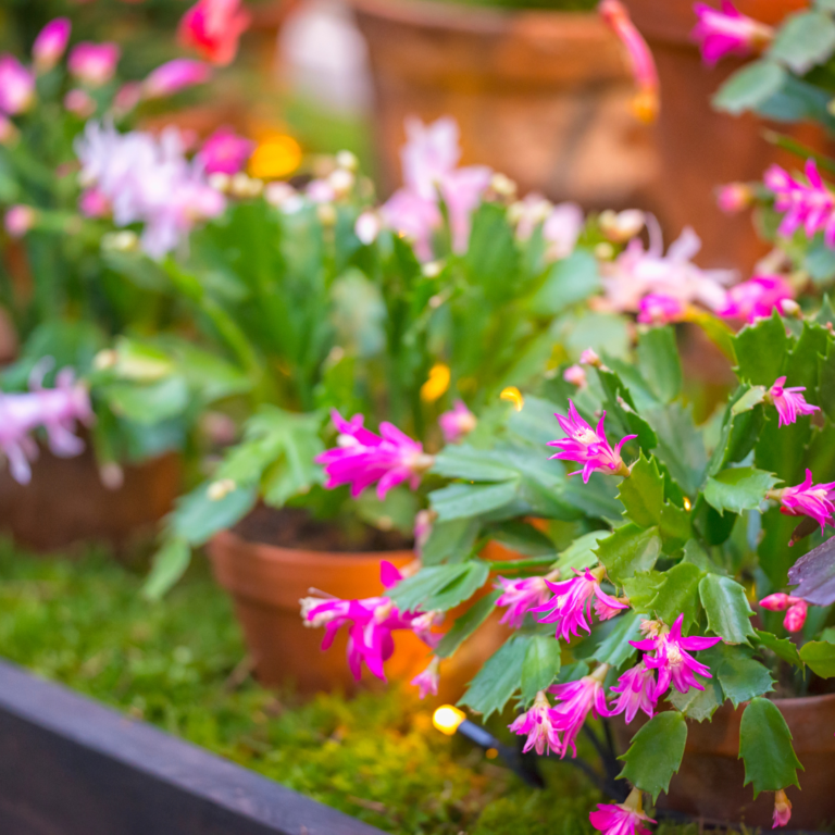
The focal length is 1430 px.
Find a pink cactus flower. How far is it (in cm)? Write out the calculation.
Location: (373, 458)
Opposite edges: (319, 456), (431, 464)
Size in the image = sqrt((431 - 319)**2 + (464 - 456)**2) = 112 px
True size ~ 4.9 cm
Depth = focal length * true size / size in the image = 1430 * 4.9 / 112 = 62.6 cm
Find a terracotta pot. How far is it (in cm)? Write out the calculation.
Location: (300, 644)
Opposite edges: (215, 576), (476, 670)
Size in the image = sqrt((476 - 215)**2 + (670 - 576)**2) = 277 px
True size ~ 14.1 cm
Depth = focal length * true size / size in the image = 1430 * 14.1 / 277 = 72.8 cm
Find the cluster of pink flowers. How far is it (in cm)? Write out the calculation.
Location: (146, 184)
Opposite edges: (78, 140), (203, 220)
Size in the image = sqrt((203 - 78)**2 + (220 - 140)**2) = 148 px
True size ~ 8.7 cm
Depth = focal length * true size / size in the image = 1430 * 8.7 / 148 = 84.1 cm
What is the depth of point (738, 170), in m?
0.871
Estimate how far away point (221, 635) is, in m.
0.823
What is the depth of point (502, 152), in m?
1.111
